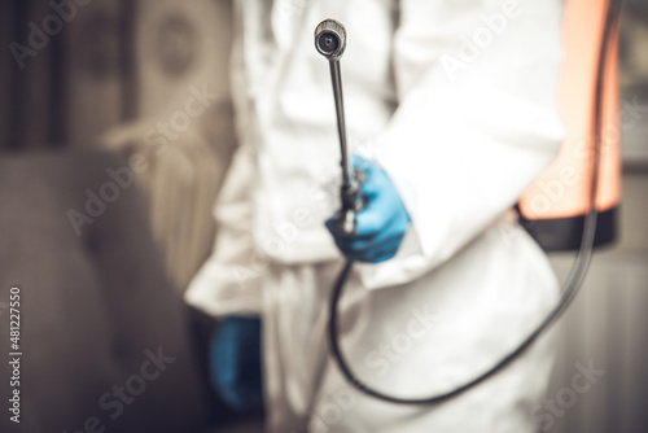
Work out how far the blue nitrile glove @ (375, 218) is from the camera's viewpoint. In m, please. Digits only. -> 0.88
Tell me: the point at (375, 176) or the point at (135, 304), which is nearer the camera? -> point at (375, 176)
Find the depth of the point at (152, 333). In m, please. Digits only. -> 1.32
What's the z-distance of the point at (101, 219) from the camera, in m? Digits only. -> 1.31
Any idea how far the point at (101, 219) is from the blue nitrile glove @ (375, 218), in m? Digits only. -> 0.59
